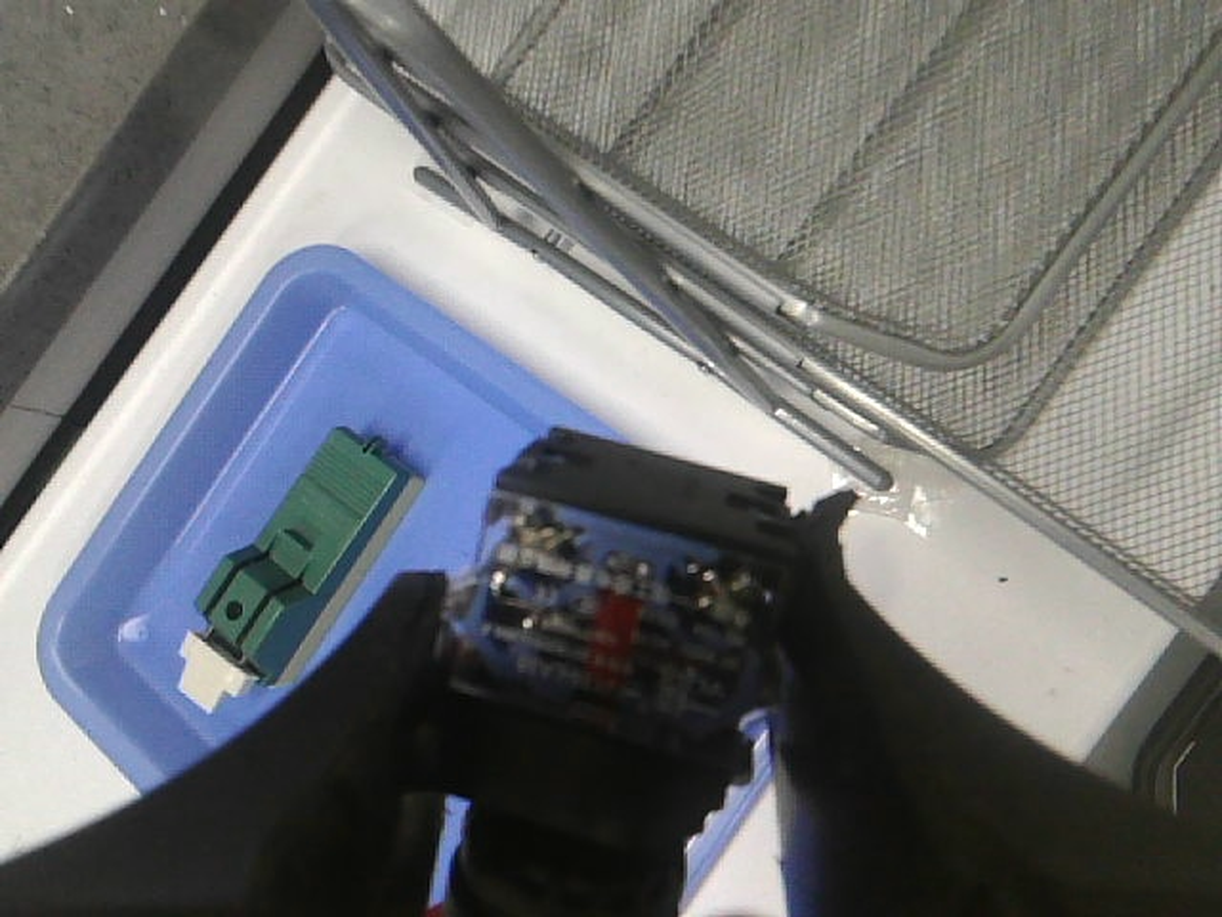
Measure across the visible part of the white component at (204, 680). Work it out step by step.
True size: about 2.5 cm
Edges: (191, 698), (222, 656)
Size in the image = sqrt((222 - 191)^2 + (698 - 656)^2) = 52 px
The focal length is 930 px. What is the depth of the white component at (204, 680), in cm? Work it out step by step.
Depth = focal length * true size / size in the image = 930 * 2.5 / 52 = 44.7 cm
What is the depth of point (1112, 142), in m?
0.257
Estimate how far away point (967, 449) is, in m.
0.286
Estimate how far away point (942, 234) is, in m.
0.264
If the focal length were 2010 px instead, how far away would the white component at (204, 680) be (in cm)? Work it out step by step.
Depth = focal length * true size / size in the image = 2010 * 2.5 / 52 = 96.6 cm
